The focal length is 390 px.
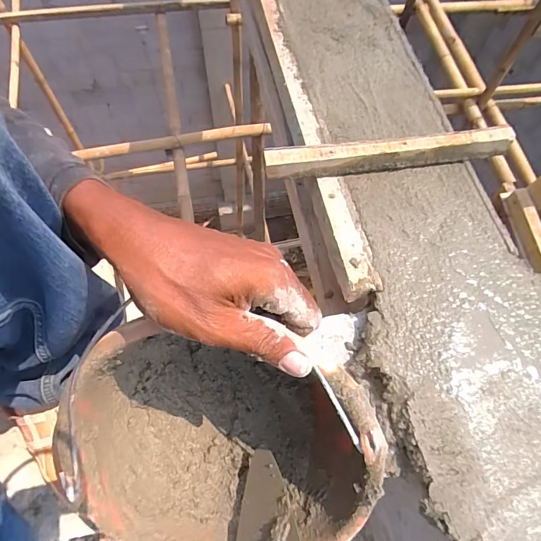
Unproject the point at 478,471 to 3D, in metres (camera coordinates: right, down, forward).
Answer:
(0.221, 0.214, 0.412)

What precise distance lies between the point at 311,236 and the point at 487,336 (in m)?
0.304

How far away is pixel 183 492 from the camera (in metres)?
0.366

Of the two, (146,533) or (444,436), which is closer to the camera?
(146,533)

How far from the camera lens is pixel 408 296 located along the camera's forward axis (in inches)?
19.32

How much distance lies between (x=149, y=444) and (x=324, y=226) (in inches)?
13.89

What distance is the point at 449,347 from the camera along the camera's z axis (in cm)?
46.3

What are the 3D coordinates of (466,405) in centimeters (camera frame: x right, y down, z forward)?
(22.1, 15.2, 43.6)

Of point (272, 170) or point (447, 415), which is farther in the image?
point (272, 170)

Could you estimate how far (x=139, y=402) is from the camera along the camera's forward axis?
36.3 cm

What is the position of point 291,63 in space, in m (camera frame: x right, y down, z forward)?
(0.036, -0.357, 0.667)

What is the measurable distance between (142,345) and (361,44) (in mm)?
646

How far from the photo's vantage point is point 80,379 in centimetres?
27.5

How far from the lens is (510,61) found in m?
1.845

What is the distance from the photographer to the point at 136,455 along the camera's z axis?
358mm

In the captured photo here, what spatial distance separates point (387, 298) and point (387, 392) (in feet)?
0.375

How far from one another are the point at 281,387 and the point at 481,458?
22.9cm

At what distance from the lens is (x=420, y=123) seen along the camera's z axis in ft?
2.029

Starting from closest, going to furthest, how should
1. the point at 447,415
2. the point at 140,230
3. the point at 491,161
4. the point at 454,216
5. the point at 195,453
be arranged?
the point at 140,230 < the point at 195,453 < the point at 447,415 < the point at 454,216 < the point at 491,161

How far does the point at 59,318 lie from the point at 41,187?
101 mm

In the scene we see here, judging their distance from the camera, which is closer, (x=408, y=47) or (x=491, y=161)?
(x=408, y=47)

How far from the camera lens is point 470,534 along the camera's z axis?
389 mm

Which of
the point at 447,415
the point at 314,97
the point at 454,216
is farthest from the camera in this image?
the point at 314,97
